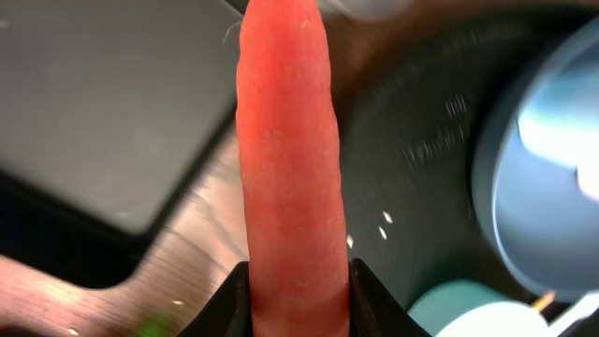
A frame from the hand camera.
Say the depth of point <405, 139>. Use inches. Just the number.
8.7
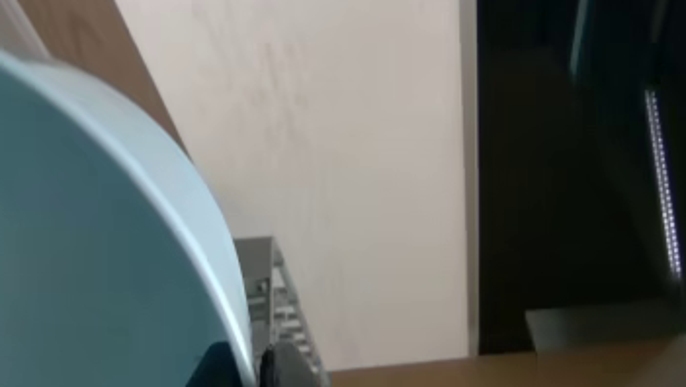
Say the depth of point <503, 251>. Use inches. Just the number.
44.1
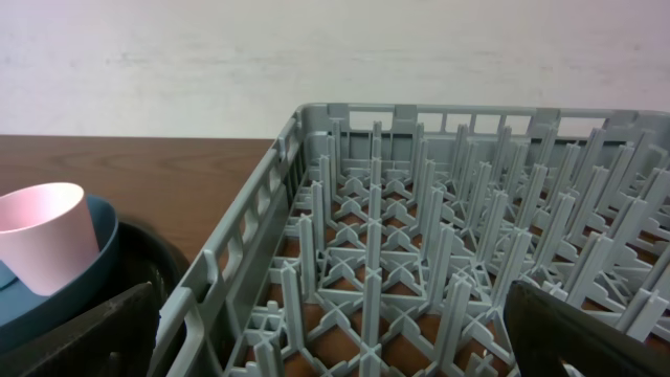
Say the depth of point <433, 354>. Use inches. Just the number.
9.9
